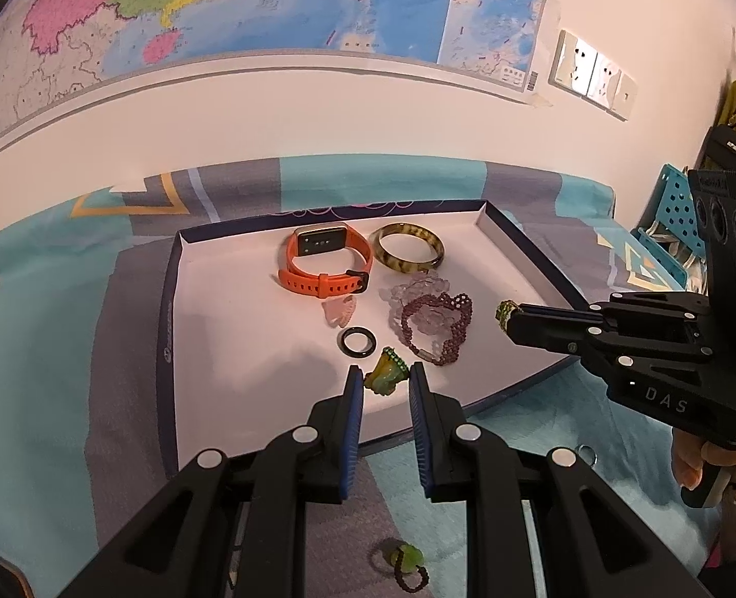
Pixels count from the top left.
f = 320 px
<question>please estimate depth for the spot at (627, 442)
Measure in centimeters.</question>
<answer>15.7 cm</answer>
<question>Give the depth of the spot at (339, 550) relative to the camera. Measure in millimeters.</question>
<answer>115 mm</answer>
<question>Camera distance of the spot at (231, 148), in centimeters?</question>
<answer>26.7 cm</answer>
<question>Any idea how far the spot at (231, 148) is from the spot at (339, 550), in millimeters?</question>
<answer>331 mm</answer>
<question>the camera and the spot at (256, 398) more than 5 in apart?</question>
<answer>Yep</answer>
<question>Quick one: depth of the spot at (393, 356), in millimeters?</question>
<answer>122 mm</answer>
